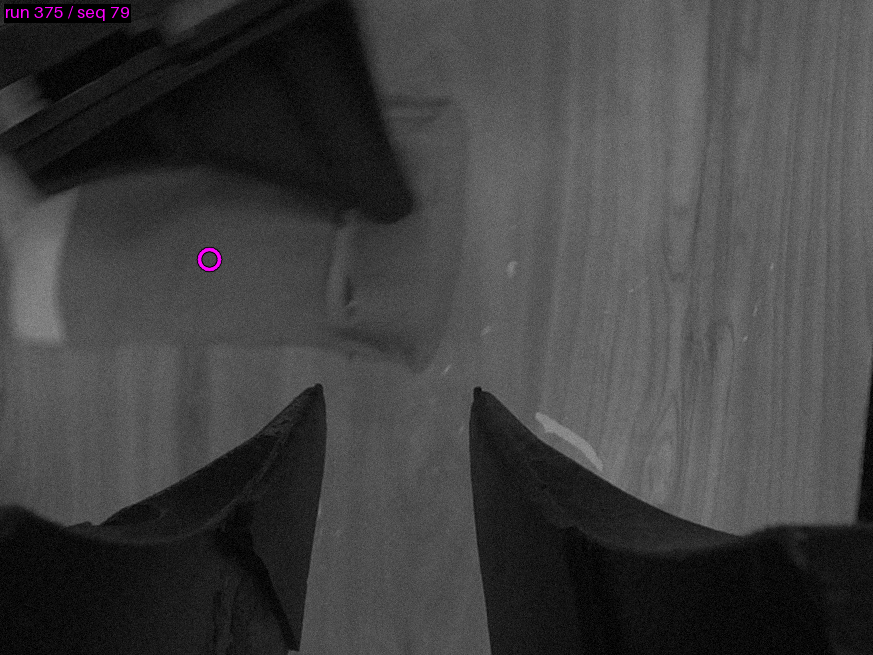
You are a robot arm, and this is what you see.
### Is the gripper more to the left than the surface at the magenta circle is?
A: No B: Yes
A

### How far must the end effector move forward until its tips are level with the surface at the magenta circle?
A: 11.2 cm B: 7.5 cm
B

